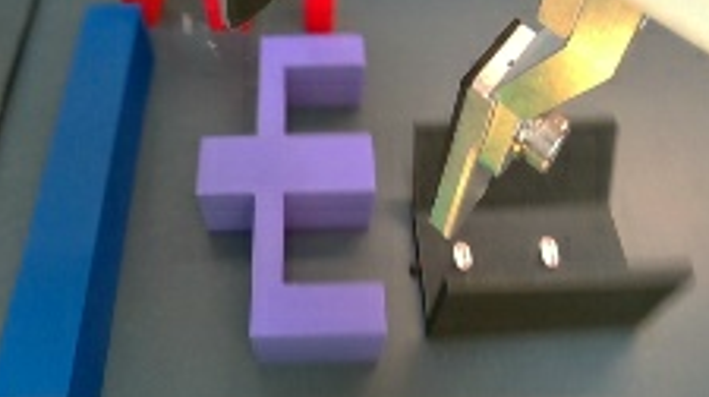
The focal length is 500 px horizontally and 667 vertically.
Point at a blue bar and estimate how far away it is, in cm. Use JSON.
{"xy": [55, 348], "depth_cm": 23.1}
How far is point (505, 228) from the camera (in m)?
0.293
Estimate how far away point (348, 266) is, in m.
0.290
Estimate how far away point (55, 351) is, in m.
0.231
